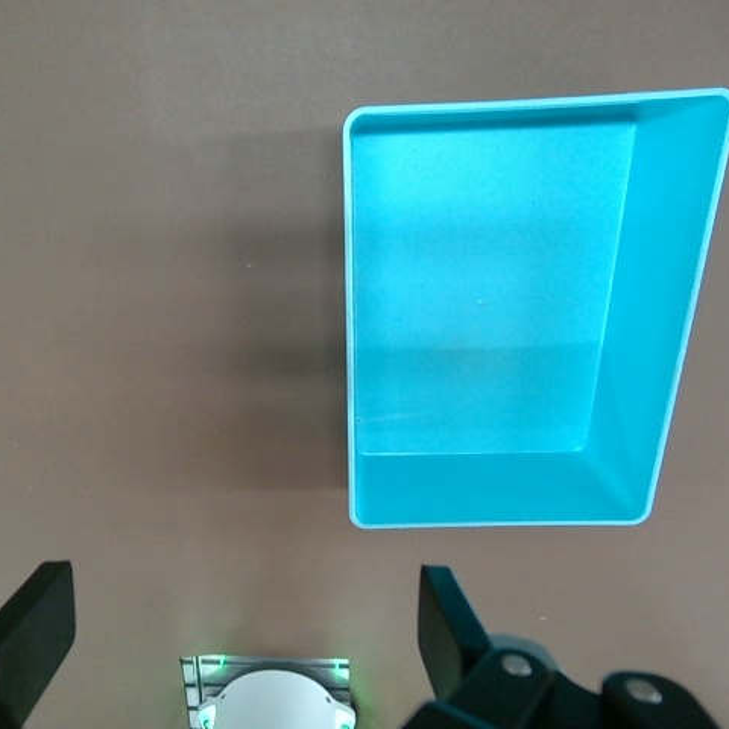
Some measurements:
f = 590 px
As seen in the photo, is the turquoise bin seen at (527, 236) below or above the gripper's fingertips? Above.
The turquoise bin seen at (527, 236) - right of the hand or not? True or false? True.
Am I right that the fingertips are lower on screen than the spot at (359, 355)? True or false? True.
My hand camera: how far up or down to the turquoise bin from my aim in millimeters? up 130
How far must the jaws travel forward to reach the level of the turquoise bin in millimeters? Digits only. 340
